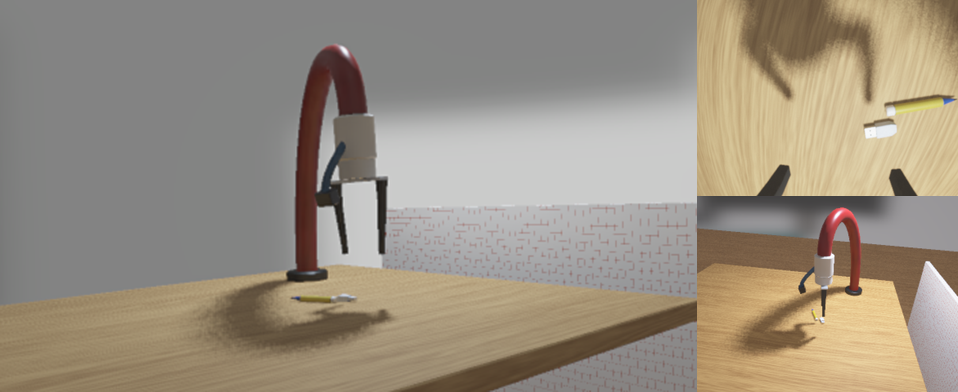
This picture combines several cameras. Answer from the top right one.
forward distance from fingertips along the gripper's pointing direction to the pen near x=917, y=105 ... 67 mm
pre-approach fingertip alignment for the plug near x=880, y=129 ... right 42 mm; up 0 mm
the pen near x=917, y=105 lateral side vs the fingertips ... right
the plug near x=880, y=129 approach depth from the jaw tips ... 69 mm
